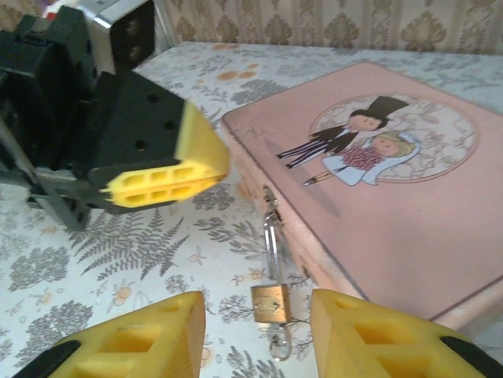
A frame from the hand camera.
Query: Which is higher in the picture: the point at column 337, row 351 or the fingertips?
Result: the fingertips
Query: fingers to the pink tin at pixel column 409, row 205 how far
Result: 5.1 inches
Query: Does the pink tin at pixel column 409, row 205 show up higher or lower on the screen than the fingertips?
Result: higher
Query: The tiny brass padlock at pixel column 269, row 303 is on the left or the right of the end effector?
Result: right
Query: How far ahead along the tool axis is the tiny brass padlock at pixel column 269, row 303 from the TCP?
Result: 3.7 inches
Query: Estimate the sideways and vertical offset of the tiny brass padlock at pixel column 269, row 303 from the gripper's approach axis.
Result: right: 0.4 inches, down: 3.7 inches
